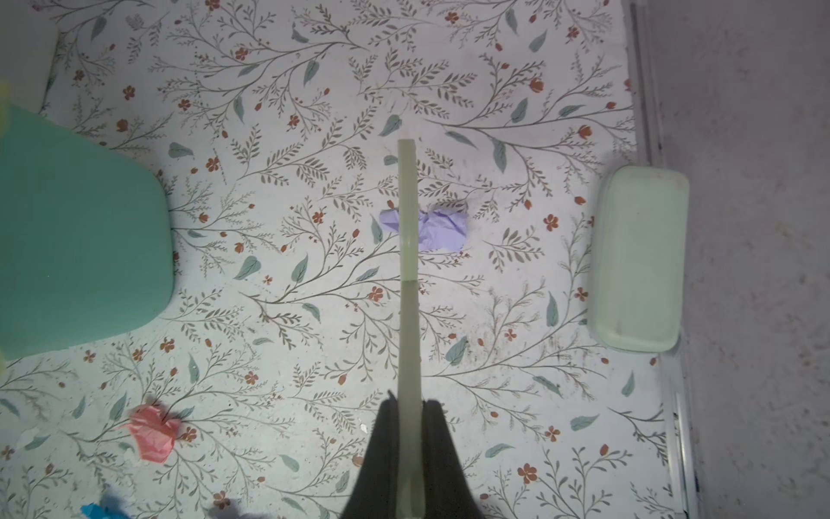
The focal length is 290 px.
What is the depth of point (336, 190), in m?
0.336
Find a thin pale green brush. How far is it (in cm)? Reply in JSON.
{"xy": [410, 397], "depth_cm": 8.6}
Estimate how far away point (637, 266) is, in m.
0.272
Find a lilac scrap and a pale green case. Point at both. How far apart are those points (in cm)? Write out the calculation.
Lilac scrap: pixel (442, 225), depth ≈ 30.9 cm
Pale green case: pixel (635, 301), depth ≈ 26.9 cm
Difference in the image plane ≈ 18.9 cm
Depth difference = 30.9 − 26.9 = 4.0 cm
Distance = √(difference in the image plane² + depth difference²) = √(18.9² + 4.0²) = 19.3 cm
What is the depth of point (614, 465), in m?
0.298
